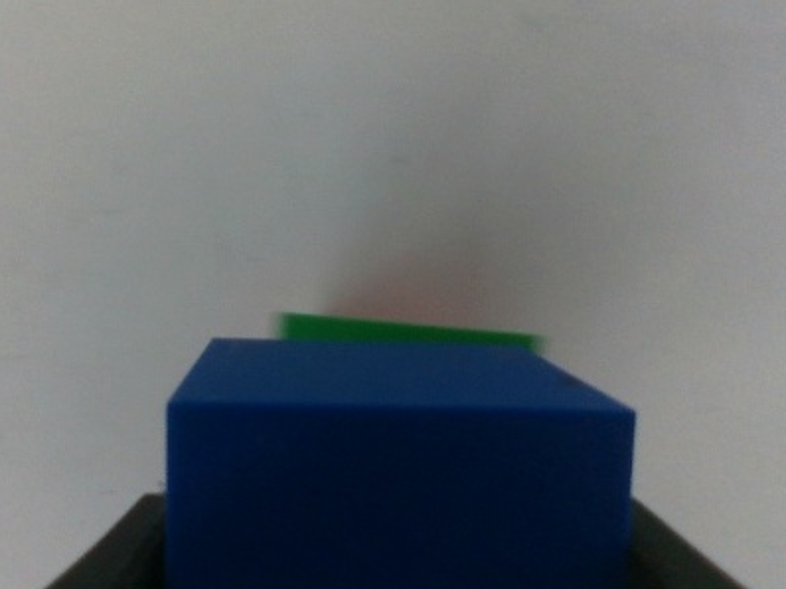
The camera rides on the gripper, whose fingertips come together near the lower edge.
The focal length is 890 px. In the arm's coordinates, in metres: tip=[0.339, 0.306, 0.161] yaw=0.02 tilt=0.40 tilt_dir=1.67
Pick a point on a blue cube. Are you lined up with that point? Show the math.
Blue cube: at (397, 514)
Spot straight below the gripper: (378, 570)
Gap right in the image ≈ 0.002 m
Gap up in the image ≈ 0.008 m
Image right, in the arm's axes = (cos(yaw), sin(yaw)) = (cos(0.02), sin(0.02)) = (1.000, 0.020)
Image up, in the arm's axes = (-sin(yaw), cos(yaw)) = (-0.020, 1.000)
Move = gap right × image right + gap up × image up = 0.002 × (1.000, 0.020) + 0.008 × (-0.020, 1.000) = (0.002, 0.008) m
Goal = tip + move = (0.339, 0.306) + (0.002, 0.008) = (0.341, 0.314) m
Length of the move = √(0.002² + 0.008²) = 0.008 m
Lined up (within 0.02 m)? 0.008 < 0.02, so yes
